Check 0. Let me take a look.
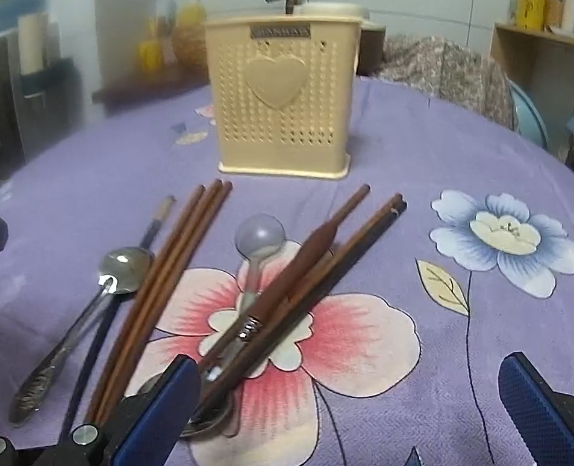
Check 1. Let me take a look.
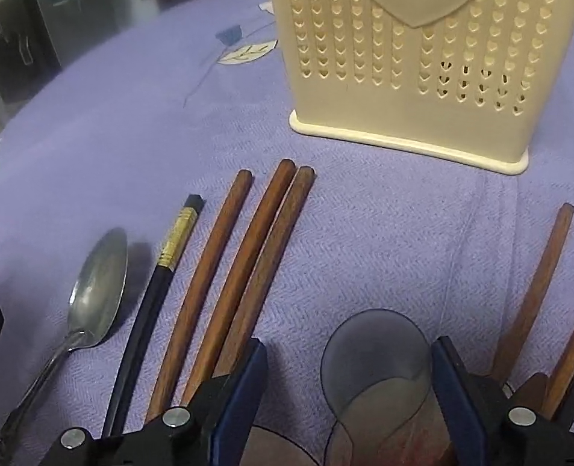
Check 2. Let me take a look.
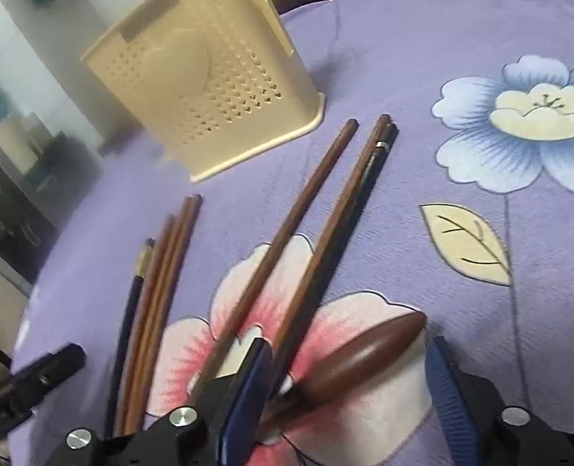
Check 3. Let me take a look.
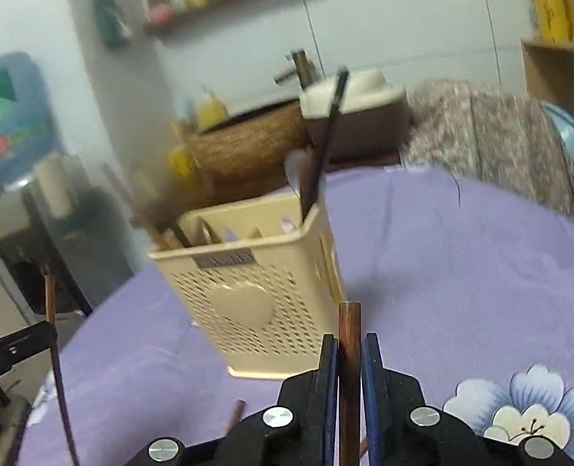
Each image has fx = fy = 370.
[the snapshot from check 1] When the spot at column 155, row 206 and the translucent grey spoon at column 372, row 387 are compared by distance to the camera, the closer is the translucent grey spoon at column 372, row 387.
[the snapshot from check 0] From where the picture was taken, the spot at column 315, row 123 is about 32.7 centimetres away.
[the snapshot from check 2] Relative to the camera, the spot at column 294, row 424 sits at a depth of 12.9 centimetres.
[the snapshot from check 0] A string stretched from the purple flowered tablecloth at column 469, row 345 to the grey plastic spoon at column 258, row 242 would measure 15.7 centimetres.
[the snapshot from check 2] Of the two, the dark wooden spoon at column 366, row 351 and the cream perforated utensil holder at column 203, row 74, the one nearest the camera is the dark wooden spoon.
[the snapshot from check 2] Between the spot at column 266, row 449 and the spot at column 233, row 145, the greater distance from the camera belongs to the spot at column 233, row 145.
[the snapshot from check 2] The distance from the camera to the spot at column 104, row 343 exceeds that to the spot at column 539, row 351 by 14.7 centimetres.
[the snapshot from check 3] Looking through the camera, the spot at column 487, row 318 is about 29.9 centimetres away.
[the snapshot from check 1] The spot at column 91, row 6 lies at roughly 72.2 centimetres from the camera.
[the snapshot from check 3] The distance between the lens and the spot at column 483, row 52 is 99.4 centimetres.
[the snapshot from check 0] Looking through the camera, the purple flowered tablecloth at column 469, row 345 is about 18.3 centimetres away.
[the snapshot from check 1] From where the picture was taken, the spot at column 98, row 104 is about 27.0 centimetres away.
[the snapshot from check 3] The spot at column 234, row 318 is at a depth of 29.9 centimetres.
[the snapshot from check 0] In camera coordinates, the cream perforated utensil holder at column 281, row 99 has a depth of 31.7 centimetres.
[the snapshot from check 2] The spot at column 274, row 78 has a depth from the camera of 24.4 centimetres.
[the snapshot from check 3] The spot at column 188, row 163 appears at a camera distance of 125.8 centimetres.
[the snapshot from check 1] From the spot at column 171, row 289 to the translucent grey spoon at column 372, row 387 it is 8.9 centimetres.
